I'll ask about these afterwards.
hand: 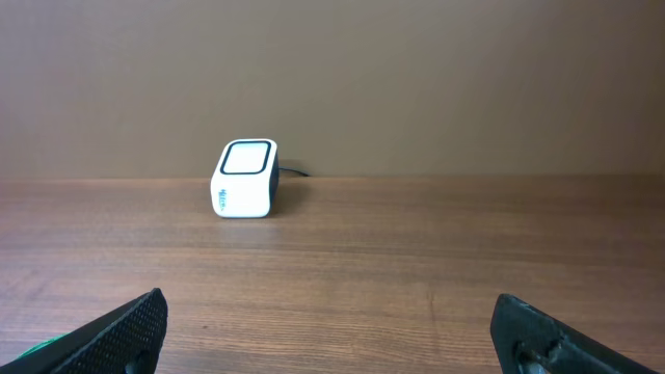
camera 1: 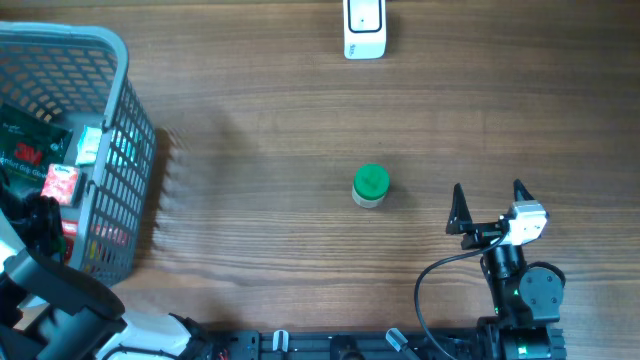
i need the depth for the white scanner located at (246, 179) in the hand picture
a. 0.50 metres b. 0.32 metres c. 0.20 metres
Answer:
a
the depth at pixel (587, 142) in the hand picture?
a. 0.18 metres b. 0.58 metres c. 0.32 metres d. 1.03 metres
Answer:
b
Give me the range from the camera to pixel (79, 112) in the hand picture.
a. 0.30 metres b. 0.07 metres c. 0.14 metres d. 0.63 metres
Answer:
d
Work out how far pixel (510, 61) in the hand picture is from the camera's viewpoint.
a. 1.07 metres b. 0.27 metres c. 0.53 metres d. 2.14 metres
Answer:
c
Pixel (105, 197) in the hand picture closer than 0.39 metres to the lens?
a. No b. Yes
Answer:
a
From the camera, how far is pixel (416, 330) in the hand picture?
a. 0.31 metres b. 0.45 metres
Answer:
a
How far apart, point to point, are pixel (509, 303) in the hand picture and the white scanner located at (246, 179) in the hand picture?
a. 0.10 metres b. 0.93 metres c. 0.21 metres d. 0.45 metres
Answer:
d
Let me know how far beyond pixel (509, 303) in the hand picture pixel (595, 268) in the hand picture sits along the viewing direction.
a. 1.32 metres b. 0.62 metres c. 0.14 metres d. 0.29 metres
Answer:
d
